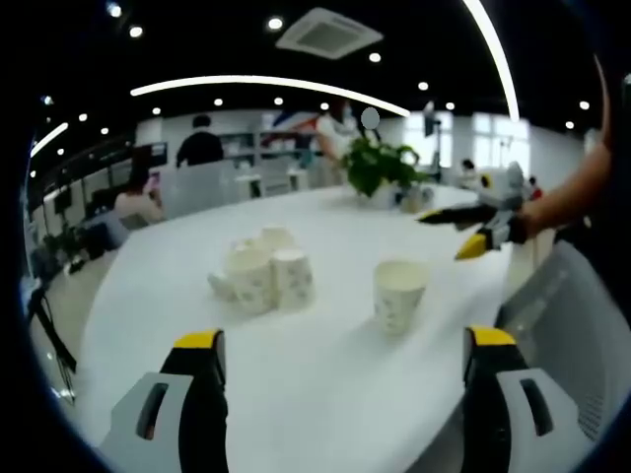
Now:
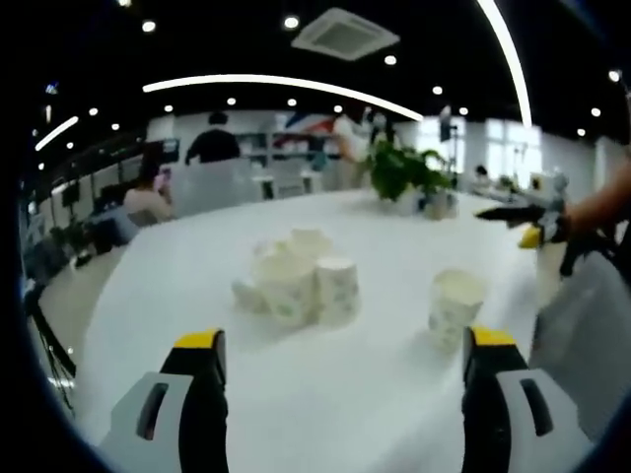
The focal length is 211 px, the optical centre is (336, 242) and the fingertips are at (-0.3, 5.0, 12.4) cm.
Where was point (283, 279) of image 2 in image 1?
[246, 270]
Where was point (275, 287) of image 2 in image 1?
[240, 277]
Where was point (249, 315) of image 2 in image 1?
[223, 304]
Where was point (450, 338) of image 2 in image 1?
[393, 323]
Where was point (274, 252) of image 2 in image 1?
[243, 248]
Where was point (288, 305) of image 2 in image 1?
[250, 293]
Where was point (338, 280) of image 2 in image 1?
[291, 269]
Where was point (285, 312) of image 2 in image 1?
[248, 299]
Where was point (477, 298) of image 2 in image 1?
[415, 285]
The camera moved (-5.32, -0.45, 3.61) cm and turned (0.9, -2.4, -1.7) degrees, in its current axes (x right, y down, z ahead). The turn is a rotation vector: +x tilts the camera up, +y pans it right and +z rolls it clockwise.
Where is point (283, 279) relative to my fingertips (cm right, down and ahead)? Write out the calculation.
In image 1: (246, 270)
Lens distortion: too large to triangulate
Estimated depth ≈ 22.8 cm
Right of the camera = (x - centre x) × depth / focal length = (283 - 336) × 22.8 / 211 = -5.7 cm
Down from the camera = (y - centre y) × depth / focal length = (279 - 242) × 22.8 / 211 = 4.0 cm
Offset = (right, down, depth) - fingertips = (-5.7, 4.0, 22.8) - (-0.3, 5.0, 12.4) = (-5.4, -1.0, 10.4) cm
If I closed now, would that point be between the fingertips? no
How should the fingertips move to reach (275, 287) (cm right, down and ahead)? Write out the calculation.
In image 1: (240, 277)
Lens distortion: too large to triangulate
Estimated depth ≈ 22.8 cm
Right of the camera ≈ -6.9 cm
Down from the camera ≈ 5.1 cm
Offset = (right, down, depth) - fingertips = (-6.9, 5.1, 22.8) - (-0.3, 5.0, 12.4) = (-6.6, 0.1, 10.4) cm
If I closed now, would that point be between the fingertips? no
